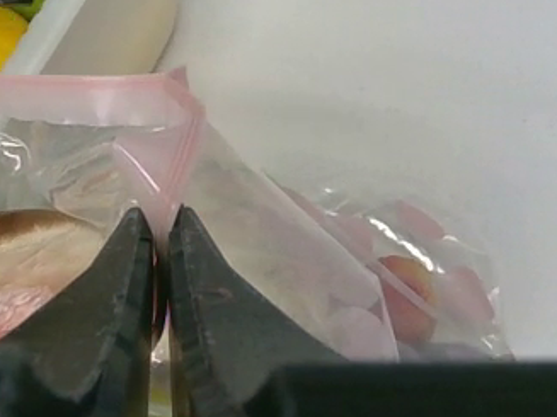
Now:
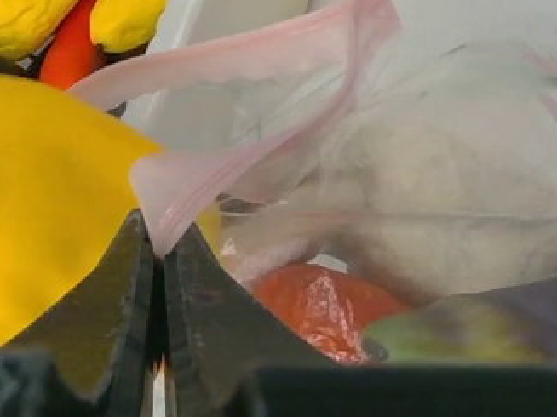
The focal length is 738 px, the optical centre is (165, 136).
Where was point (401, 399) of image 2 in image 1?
on the gripper
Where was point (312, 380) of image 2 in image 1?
on the gripper
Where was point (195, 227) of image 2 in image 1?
moved
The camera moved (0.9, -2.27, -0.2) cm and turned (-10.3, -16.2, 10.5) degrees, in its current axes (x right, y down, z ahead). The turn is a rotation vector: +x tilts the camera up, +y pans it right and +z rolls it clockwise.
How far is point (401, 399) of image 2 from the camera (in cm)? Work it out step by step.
In image 1: it moves with the camera, so can't triangulate
Estimated depth ≈ 3.2 cm
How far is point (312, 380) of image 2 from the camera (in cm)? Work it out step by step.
In image 1: it moves with the camera, so can't triangulate
Estimated depth ≈ 3.3 cm
